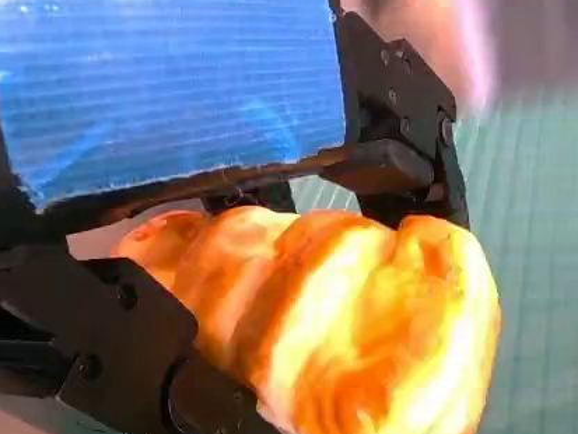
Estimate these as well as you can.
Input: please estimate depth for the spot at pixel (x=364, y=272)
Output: That's 11.4 centimetres.
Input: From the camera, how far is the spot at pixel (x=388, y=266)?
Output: Maybe 11.5 centimetres.
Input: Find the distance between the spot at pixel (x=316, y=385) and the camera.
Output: Around 10.5 centimetres.
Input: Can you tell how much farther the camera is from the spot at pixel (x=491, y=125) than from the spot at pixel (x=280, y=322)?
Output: 19.5 centimetres, approximately.
